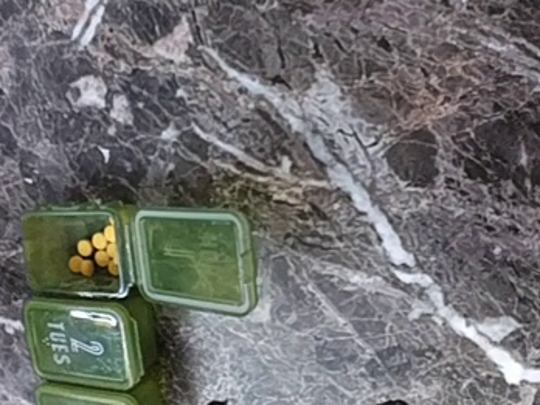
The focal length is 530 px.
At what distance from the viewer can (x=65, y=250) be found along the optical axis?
0.17 m

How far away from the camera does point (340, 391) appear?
0.543 ft

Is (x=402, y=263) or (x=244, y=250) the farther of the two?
(x=402, y=263)

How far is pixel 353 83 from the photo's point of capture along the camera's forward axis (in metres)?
0.16

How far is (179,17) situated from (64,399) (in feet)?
0.43

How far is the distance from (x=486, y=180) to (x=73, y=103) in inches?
5.51

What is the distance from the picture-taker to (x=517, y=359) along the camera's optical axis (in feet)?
0.50

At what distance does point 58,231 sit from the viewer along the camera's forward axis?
164mm

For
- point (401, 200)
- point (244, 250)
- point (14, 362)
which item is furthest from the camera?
point (14, 362)

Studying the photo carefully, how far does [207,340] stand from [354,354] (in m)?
0.05

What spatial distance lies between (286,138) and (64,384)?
10.9 cm

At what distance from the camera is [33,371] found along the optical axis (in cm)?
19.3

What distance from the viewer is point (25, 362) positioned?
19.3 cm

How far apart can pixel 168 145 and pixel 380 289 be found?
0.267 feet

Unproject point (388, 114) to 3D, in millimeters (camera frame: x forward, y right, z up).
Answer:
(154, 35, 26)

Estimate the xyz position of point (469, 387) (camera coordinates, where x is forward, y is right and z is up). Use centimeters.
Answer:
(15.6, 6.3, -6.0)

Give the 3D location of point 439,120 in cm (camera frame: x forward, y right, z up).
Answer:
(15.1, 5.0, 2.4)

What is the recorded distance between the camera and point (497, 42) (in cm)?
14.5

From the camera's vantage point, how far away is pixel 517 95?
14.5cm

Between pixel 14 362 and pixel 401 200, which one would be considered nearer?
pixel 401 200

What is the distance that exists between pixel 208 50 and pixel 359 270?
0.08m

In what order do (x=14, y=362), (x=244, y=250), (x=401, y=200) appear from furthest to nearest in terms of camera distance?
(x=14, y=362) → (x=401, y=200) → (x=244, y=250)
